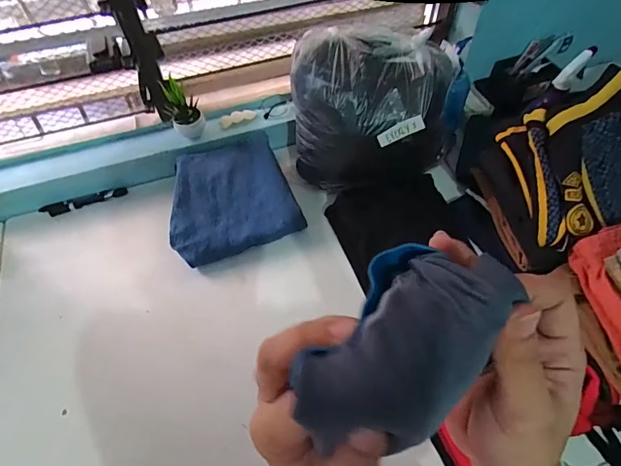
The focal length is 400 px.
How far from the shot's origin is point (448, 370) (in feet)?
0.517

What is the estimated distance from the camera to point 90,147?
81.4cm

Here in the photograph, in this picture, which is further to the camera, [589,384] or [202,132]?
[202,132]

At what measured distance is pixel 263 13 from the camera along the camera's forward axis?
778 mm

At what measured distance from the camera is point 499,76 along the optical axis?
84.8 centimetres

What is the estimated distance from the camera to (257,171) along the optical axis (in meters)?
0.745

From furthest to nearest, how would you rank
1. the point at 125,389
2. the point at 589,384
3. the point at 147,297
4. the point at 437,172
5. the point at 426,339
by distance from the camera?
the point at 437,172, the point at 147,297, the point at 125,389, the point at 589,384, the point at 426,339

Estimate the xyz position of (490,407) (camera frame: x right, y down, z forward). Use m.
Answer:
(0.079, 0.077, 0.178)

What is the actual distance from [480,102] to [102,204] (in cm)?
77.7

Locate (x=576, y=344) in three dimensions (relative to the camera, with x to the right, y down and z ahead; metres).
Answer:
(0.122, 0.051, 0.185)

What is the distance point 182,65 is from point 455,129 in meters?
0.565

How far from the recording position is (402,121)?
0.633m

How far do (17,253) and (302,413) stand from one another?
0.795 meters

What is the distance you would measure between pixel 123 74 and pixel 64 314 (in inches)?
18.27

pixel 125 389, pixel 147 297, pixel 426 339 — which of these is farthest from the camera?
pixel 147 297

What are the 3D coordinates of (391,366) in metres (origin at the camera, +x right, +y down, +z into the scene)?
(0.031, 0.051, 0.153)

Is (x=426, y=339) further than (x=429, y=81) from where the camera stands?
No

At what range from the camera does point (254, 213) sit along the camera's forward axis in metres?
0.720

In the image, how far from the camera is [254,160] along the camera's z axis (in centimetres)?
75.0

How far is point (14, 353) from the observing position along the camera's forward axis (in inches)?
24.82

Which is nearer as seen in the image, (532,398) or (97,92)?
(532,398)

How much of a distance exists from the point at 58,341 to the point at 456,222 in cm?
69.2

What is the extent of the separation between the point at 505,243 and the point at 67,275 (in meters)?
0.751
